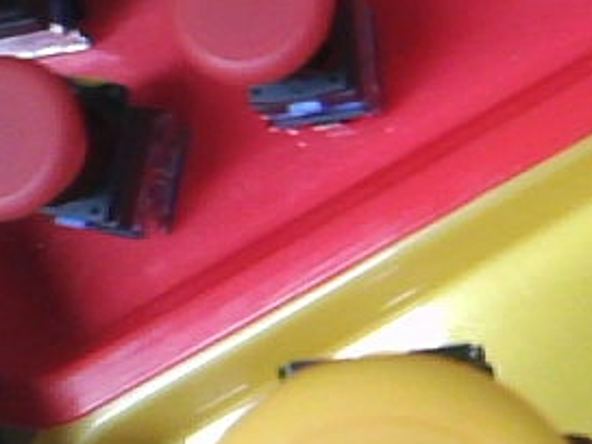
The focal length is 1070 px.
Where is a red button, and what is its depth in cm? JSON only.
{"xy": [5, 122], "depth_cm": 24.2}
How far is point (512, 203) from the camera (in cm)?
27.2
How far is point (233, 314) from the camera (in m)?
0.278
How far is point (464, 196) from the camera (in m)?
0.268
